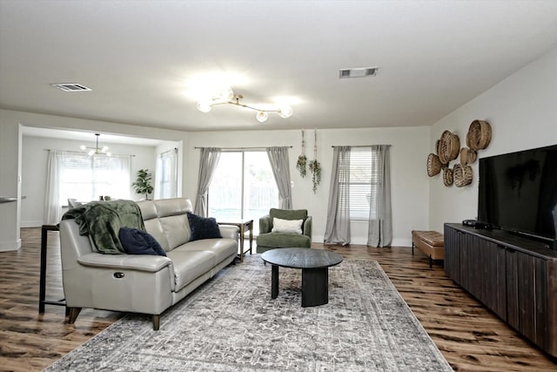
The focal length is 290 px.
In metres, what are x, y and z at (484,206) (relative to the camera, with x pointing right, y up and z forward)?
(2.44, -0.25, 3.42)

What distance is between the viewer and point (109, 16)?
222 cm

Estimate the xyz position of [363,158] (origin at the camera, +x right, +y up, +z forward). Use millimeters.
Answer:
(1856, 590, 6309)

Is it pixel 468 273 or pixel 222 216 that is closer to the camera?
pixel 468 273

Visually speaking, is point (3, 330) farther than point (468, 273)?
No

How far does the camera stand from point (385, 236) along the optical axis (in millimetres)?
6078

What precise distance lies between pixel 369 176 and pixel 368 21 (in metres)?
4.37

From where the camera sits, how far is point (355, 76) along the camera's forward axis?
3338 mm

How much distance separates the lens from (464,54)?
2797 millimetres

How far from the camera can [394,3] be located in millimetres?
2018

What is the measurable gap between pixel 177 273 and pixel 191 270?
8.3 inches

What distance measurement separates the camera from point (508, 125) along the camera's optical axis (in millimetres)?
3324

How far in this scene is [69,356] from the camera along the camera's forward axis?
2031 millimetres

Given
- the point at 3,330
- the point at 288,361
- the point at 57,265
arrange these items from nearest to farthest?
the point at 288,361, the point at 3,330, the point at 57,265

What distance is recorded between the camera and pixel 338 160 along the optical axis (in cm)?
632

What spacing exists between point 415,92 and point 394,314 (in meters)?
2.85

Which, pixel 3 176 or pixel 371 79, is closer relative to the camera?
pixel 371 79

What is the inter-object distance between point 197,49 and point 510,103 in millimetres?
3488

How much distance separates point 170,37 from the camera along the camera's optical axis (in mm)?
2527

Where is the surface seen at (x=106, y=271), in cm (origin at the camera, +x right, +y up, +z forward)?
(-147, -73, 247)

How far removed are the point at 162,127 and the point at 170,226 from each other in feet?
11.5

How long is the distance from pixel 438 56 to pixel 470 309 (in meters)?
2.56

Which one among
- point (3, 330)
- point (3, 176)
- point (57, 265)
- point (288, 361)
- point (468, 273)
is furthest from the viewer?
point (3, 176)
